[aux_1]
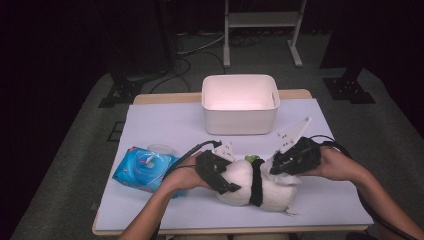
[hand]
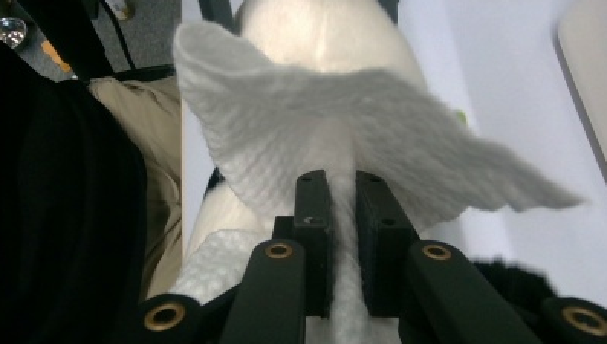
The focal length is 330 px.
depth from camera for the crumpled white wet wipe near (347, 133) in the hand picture 12.2 cm
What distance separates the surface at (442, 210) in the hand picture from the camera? 12.8 cm
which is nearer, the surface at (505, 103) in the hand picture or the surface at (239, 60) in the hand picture the surface at (239, 60) in the hand picture
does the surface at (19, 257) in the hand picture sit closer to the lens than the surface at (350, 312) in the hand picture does no
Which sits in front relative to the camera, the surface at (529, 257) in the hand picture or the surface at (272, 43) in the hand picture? the surface at (272, 43) in the hand picture
